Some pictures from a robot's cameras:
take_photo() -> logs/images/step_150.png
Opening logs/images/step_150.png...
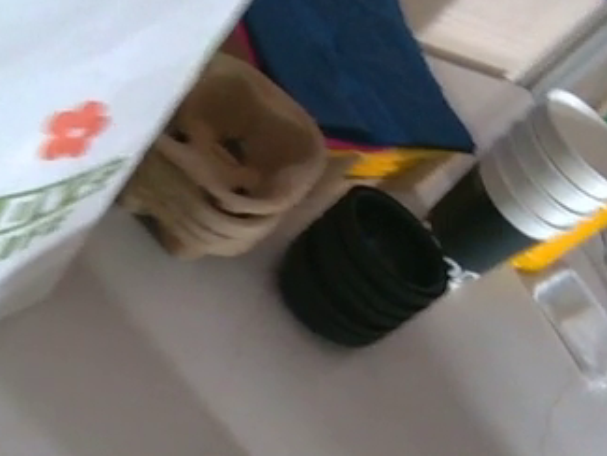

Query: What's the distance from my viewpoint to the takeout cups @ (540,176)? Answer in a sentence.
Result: In this image, the depth of the takeout cups @ (540,176) is roughly 506 mm.
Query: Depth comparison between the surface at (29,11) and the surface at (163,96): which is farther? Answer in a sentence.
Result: As for the surface at (29,11) and the surface at (163,96), the farther away is the surface at (163,96).
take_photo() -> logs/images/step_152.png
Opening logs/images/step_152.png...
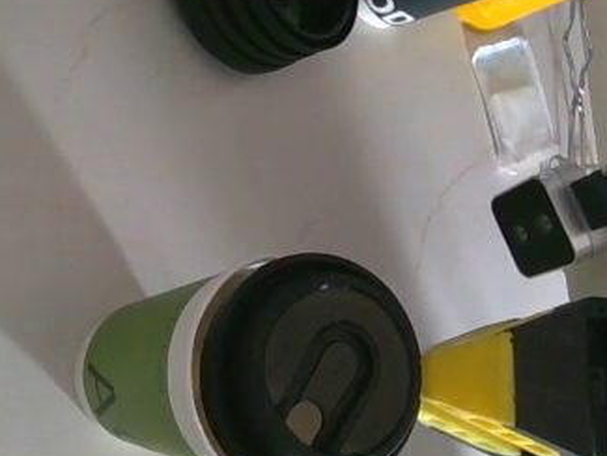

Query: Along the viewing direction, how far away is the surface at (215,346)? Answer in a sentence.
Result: From the lens, the surface at (215,346) is about 242 mm away.
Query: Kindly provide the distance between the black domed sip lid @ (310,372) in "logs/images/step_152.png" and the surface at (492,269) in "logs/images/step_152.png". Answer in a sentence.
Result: Taking depth into account, the black domed sip lid @ (310,372) in "logs/images/step_152.png" and the surface at (492,269) in "logs/images/step_152.png" are 366 mm apart.
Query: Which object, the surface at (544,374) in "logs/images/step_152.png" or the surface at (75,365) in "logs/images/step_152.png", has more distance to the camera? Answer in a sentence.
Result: Of the surface at (544,374) in "logs/images/step_152.png" and the surface at (75,365) in "logs/images/step_152.png", the one sitting further away is the surface at (75,365) in "logs/images/step_152.png".
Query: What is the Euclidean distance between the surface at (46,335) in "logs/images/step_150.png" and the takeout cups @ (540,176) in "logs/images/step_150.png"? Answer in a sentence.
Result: In the real scene, the surface at (46,335) in "logs/images/step_150.png" and the takeout cups @ (540,176) in "logs/images/step_150.png" are separated by 335 mm, point to point.
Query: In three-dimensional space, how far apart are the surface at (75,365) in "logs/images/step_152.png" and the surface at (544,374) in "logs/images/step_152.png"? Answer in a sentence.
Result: In the real scene, the surface at (75,365) in "logs/images/step_152.png" and the surface at (544,374) in "logs/images/step_152.png" are separated by 201 mm, point to point.
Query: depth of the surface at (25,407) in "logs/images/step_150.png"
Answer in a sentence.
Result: The camera sees the surface at (25,407) in "logs/images/step_150.png" at a depth of 344 mm.
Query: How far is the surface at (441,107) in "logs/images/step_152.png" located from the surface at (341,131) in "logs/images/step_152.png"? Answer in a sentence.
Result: The estimated distance from the surface at (341,131) in "logs/images/step_152.png" to the surface at (441,107) in "logs/images/step_152.png" is 119 mm.
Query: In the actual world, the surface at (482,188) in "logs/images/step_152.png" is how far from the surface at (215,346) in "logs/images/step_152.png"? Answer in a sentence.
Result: Going straight from the surface at (482,188) in "logs/images/step_152.png" to the surface at (215,346) in "logs/images/step_152.png" covers 391 mm.
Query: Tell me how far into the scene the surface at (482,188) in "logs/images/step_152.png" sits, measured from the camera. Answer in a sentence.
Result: In camera coordinates, the surface at (482,188) in "logs/images/step_152.png" has a depth of 588 mm.
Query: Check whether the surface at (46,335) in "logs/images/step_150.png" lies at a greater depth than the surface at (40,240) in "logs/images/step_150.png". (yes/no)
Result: yes
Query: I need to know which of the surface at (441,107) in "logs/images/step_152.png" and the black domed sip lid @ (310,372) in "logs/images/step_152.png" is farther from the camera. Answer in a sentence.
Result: When the surface at (441,107) in "logs/images/step_152.png" and the black domed sip lid @ (310,372) in "logs/images/step_152.png" are compared by camera distance, the farther is the surface at (441,107) in "logs/images/step_152.png".
